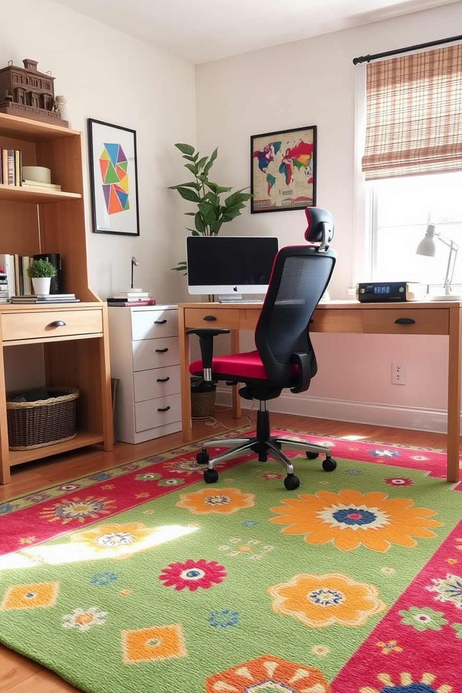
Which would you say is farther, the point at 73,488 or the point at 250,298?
the point at 250,298

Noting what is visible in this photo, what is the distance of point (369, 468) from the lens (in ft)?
9.35

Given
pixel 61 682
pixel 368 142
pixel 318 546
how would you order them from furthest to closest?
pixel 368 142 > pixel 318 546 > pixel 61 682

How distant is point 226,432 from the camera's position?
3618 mm

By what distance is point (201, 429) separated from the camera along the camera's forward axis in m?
3.72

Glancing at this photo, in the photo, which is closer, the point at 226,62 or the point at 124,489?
the point at 124,489

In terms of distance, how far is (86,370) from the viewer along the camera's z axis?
11.0 feet

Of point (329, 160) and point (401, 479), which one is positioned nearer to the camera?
point (401, 479)

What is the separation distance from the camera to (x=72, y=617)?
1590 mm

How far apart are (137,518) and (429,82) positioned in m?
2.81

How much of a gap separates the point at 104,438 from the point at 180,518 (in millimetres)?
1077

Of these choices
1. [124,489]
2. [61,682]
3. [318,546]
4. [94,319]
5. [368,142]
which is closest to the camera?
[61,682]

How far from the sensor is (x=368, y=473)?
9.09 ft

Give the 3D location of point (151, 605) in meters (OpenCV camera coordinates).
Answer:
(-0.21, 0.69, 1.64)

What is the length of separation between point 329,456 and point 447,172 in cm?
177

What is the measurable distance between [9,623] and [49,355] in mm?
2091

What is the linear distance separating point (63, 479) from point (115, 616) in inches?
50.3

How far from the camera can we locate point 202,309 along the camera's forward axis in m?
3.31

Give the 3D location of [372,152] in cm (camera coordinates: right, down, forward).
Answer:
(84, -115, 366)

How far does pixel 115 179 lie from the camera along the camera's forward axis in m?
3.81

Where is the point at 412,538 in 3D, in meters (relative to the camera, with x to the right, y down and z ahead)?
(0.61, 0.64, 2.05)

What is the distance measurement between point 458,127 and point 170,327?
6.36 feet

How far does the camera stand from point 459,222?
11.4 ft
